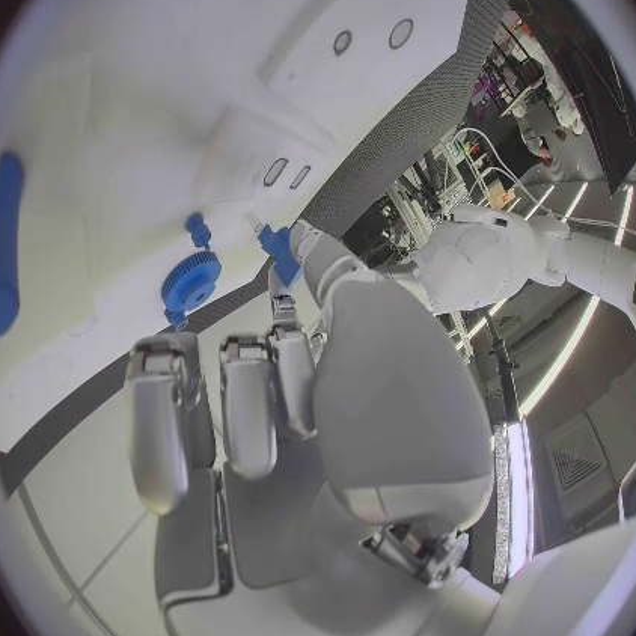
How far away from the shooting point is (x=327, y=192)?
0.931ft

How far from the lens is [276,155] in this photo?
0.13 meters

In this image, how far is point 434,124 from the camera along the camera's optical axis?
1.005 ft

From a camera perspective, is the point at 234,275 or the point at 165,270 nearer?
the point at 165,270

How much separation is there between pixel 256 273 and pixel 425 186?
2.076ft

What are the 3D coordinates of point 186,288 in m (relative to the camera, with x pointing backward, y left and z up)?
(-0.165, 0.121, 0.021)

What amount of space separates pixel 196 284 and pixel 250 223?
0.07 metres

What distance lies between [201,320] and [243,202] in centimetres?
22.9

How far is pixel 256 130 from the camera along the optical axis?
0.10 m

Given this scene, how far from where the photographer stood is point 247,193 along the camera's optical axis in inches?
5.79

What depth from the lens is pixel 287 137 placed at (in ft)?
0.40

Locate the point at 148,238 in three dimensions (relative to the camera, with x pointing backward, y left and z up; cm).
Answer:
(-10.2, 11.0, 4.0)

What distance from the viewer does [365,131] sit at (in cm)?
17.8

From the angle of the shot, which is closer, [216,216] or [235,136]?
[235,136]

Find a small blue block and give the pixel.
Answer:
(282,247)

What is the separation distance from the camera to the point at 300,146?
14.2 cm

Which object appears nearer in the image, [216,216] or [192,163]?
[192,163]

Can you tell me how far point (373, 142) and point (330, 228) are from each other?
0.25m
